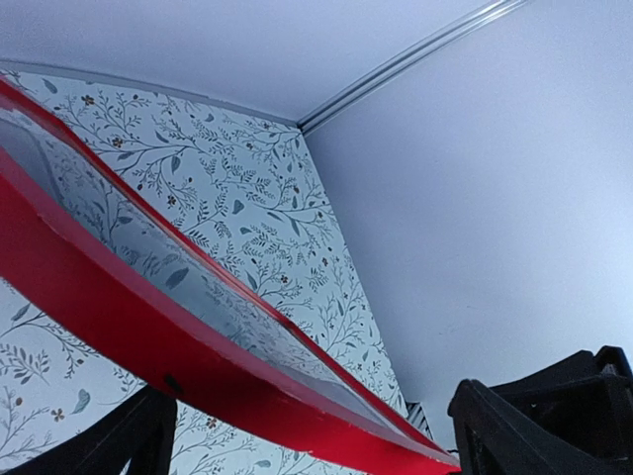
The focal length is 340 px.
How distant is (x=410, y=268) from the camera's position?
695 millimetres

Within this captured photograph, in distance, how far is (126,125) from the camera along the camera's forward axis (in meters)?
0.391

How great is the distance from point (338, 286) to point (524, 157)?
444mm

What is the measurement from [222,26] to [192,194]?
24.8 centimetres

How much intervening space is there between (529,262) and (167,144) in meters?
0.664

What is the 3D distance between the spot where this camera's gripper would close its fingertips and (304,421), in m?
0.009

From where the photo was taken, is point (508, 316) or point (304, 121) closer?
point (508, 316)

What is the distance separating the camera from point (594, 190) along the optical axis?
47.6 centimetres

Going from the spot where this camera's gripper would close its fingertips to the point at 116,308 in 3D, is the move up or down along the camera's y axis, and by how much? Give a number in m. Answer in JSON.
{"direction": "up", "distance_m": 0.034}

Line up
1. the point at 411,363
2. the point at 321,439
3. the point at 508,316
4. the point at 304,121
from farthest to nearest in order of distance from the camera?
the point at 304,121 → the point at 411,363 → the point at 508,316 → the point at 321,439

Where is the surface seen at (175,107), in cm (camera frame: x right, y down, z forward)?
(-21.7, -19.7, 47.6)

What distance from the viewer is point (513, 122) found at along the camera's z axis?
55.8 cm

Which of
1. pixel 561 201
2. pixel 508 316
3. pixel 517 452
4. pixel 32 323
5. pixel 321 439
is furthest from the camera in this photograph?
pixel 508 316

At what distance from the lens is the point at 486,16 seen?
0.547 meters

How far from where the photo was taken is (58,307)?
0.209 ft

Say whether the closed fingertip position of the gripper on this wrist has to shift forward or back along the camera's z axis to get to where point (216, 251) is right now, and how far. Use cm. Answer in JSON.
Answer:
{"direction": "forward", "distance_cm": 34.8}

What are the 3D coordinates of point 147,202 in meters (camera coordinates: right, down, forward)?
(-0.205, -0.038, 0.383)

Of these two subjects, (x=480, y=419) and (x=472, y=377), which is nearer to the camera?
(x=480, y=419)

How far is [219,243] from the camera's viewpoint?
17.77 inches

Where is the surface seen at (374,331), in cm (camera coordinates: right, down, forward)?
(12.7, 20.5, 67.8)

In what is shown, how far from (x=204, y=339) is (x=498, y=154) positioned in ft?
2.170

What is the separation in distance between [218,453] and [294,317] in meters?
0.241

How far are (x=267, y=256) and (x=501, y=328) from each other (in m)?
0.488

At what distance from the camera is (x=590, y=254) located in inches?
19.24

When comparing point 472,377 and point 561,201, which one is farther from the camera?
point 472,377

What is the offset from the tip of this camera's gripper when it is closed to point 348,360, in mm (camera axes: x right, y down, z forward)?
(62, 177, 478)

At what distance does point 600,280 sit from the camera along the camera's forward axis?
47.7cm
